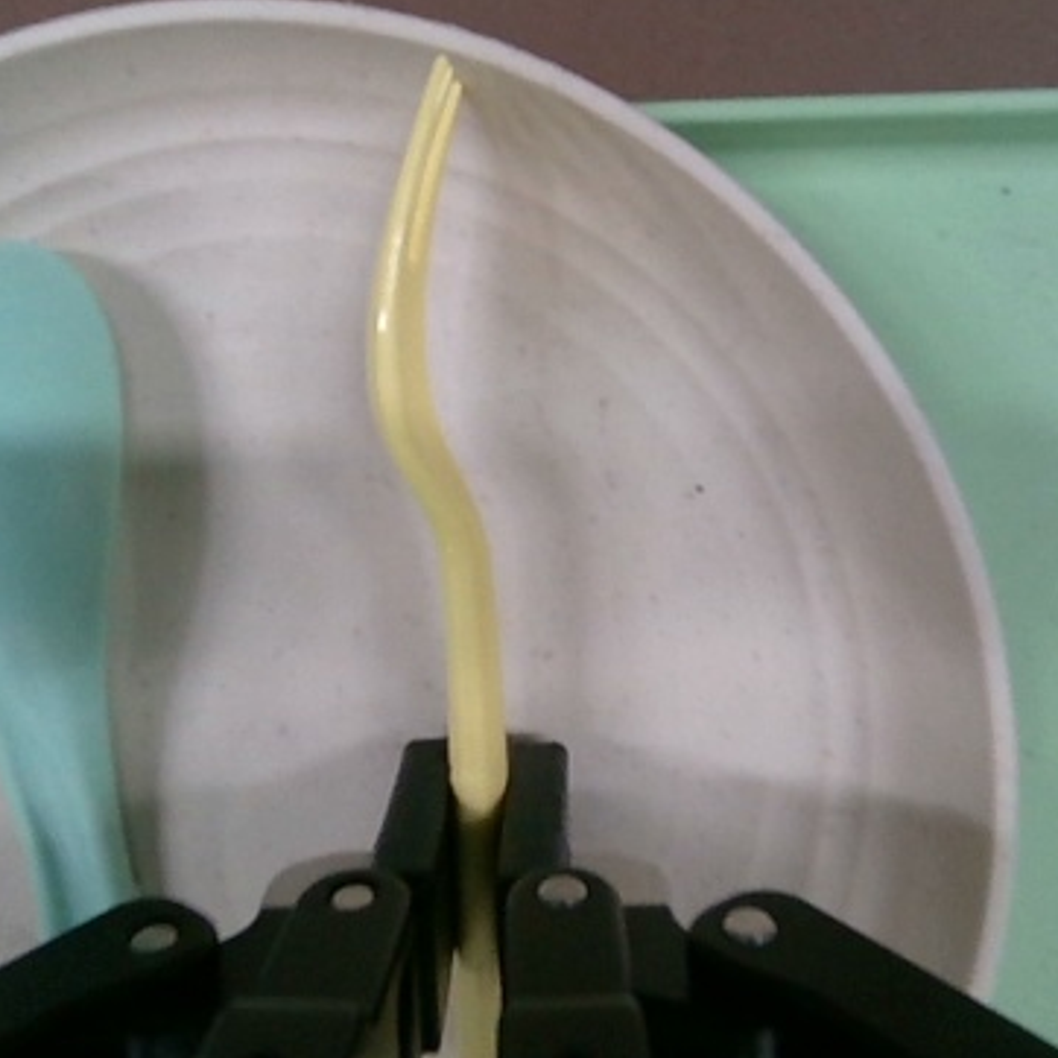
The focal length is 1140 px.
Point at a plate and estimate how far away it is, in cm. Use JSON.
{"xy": [749, 615], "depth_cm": 15.9}
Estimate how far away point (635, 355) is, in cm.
15.8
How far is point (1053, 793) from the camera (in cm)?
16.4
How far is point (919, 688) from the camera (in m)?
0.148
